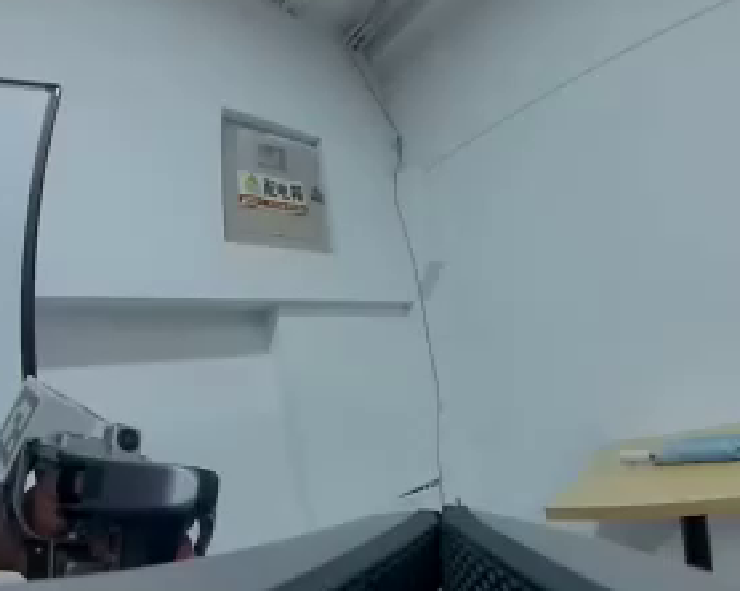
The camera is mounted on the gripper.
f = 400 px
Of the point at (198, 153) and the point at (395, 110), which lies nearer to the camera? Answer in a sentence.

From the camera's viewpoint, the closer of the point at (198, 153) and the point at (395, 110) is the point at (198, 153).

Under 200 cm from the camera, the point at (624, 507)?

yes

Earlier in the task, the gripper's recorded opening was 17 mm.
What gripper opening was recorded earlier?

The recorded gripper opening was 17 mm.

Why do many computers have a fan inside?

The fan moves air over hot parts to keep them from overheating.

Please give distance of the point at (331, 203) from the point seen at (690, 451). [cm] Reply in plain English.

Straight-line distance, the point at (331, 203) to the point seen at (690, 451): 150 cm.

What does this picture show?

It shows a pale-walled room corner seen from low down, with dark equipment at the lower left and part of a wooden surface at the right.

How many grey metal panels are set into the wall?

Just one

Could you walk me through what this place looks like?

It's the corner of a room with plain pale walls and a thin dark cable running down the corner. A grey metal panel with a label is set into the left wall, and a light wooden surface with a blue item on it sticks out at the right. Dark gear with a small camera-like part sits at the lower left, and dark angled edges fill the bottom of the view.

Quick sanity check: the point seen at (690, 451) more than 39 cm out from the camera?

yes

